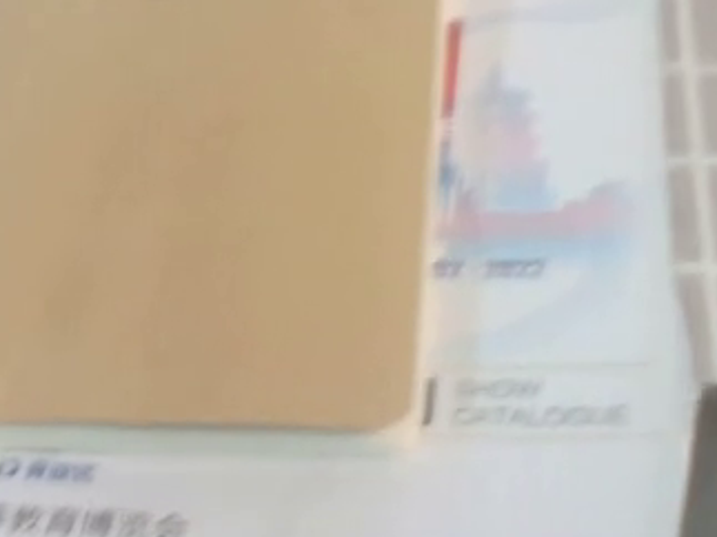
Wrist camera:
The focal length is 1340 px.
depth at the spot at pixel (291, 493) = 276 mm.
point-to-point distance the spot at pixel (642, 229)–the spot at pixel (27, 262) = 145 mm.
measured depth of the spot at pixel (549, 25) = 375 mm.
camera range to the spot at pixel (433, 1) = 370 mm.
distance from camera to the spot at pixel (591, 163) = 336 mm.
camera range to the spot at pixel (27, 262) = 316 mm.
